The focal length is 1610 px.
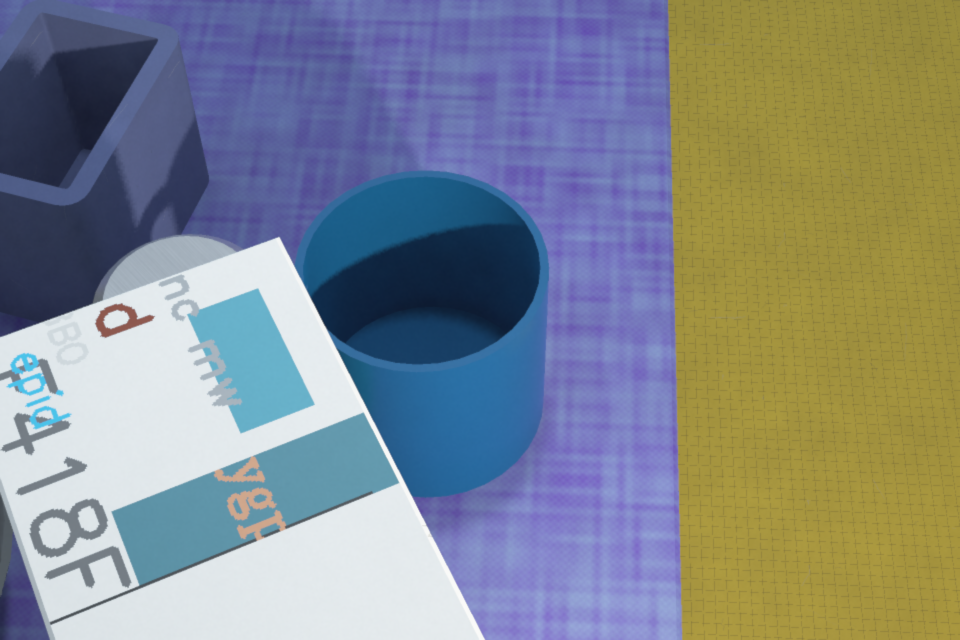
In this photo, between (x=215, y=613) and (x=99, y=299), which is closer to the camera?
(x=215, y=613)

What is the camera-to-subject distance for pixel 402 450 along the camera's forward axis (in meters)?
0.56

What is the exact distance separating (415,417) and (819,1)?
1451 millimetres

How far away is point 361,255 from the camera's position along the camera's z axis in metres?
0.60

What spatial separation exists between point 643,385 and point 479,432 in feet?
0.28

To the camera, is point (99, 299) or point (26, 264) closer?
point (99, 299)

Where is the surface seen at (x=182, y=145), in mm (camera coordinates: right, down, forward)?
(-118, -69, 642)

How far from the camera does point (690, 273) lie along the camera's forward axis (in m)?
1.64

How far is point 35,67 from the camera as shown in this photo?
2.072 ft

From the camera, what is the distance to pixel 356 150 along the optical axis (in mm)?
690

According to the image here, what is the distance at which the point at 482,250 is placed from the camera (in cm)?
59.8

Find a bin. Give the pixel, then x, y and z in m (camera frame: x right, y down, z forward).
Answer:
[58, 130], at (-0.173, -0.078, 0.663)

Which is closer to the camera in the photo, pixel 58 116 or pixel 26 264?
pixel 26 264

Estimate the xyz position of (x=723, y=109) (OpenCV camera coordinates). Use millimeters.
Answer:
(268, -232, 1777)

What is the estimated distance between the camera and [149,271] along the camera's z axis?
1.584ft

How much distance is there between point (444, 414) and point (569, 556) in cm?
7.5

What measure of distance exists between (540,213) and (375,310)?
3.44 inches

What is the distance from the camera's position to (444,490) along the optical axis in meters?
0.59
